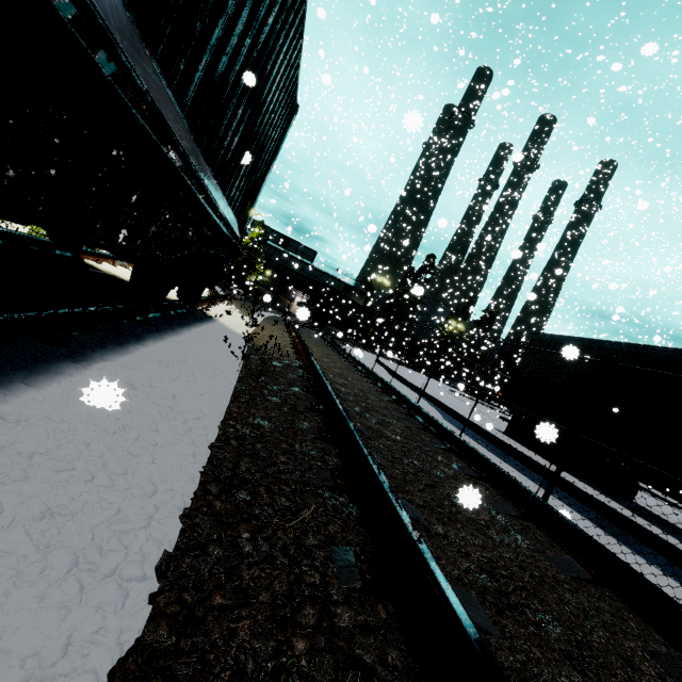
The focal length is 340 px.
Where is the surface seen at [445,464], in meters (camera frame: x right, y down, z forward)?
(1.20, 1.41, 3.90)

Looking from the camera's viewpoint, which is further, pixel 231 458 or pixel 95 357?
pixel 95 357

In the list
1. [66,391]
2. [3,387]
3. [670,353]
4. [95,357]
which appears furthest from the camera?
[670,353]

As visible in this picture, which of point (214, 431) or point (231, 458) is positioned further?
point (214, 431)

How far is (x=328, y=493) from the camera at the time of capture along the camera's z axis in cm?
192

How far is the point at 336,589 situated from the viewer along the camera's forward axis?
1251 mm

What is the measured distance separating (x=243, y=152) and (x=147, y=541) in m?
4.23

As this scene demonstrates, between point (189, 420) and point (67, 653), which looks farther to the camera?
point (189, 420)

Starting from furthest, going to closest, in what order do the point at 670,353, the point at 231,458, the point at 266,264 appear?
the point at 266,264 > the point at 670,353 > the point at 231,458

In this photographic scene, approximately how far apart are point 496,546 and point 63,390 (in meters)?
2.76

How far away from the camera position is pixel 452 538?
84.3 inches

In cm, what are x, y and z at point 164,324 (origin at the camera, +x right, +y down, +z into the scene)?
(-200, -19, 388)

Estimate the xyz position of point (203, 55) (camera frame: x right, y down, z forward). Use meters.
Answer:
(-0.90, -1.86, 2.23)

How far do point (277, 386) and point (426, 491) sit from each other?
1.96 meters

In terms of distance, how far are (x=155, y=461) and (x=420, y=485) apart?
2.06 metres

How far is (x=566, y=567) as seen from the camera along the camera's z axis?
2.48 m

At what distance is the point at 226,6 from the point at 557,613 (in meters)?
4.16

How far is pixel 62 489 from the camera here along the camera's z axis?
1.16m

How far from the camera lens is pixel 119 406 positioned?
1.81 m

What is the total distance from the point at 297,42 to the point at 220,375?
4295 mm

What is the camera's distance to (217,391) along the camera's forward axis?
2.93 meters

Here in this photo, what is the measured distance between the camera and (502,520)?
114 inches

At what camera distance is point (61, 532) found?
40.5 inches
